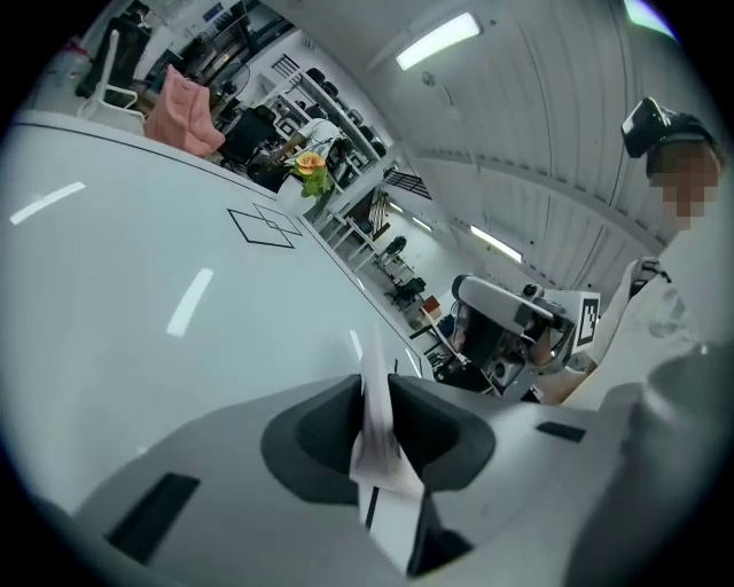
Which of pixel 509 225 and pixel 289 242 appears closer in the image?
pixel 289 242

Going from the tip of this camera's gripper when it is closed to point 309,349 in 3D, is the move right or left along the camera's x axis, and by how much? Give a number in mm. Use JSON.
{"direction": "left", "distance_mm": 64}

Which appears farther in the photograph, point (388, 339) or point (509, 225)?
point (509, 225)

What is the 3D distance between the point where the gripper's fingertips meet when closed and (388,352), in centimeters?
16.9

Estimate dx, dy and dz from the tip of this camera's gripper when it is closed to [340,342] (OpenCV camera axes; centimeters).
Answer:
(-4.3, 0.4, 8.3)

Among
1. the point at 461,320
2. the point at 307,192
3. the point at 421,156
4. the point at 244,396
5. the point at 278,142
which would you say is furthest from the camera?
the point at 421,156

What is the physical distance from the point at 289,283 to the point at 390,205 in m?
5.748

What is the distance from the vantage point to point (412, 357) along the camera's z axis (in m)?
0.347

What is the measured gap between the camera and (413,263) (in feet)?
15.611

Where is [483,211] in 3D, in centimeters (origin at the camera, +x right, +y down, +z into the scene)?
(222.9, -160.3, 289.3)

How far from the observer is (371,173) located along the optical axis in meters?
2.767

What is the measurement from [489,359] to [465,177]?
11.708 ft

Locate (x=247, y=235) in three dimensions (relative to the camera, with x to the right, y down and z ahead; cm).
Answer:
(-15.0, -6.9, 17.9)

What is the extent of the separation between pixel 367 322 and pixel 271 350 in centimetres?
19.0

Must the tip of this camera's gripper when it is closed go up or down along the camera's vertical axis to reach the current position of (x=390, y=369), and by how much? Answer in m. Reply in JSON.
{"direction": "down", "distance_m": 0.060}

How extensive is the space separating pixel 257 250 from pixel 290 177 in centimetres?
25.2

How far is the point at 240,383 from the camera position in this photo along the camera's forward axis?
0.081 m

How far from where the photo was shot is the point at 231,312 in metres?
0.106

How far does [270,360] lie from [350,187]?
330.0 centimetres

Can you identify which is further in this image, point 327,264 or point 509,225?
point 509,225

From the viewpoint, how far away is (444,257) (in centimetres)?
461.6

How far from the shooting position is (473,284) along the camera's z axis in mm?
140

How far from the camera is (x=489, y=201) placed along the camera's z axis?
8.319 ft

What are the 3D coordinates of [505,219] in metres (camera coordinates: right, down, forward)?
(2.420, -1.313, 2.522)

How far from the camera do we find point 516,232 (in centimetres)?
248.3

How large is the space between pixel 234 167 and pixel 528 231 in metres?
4.575

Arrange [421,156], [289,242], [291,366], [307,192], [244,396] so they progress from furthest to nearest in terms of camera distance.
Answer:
[421,156], [307,192], [289,242], [291,366], [244,396]
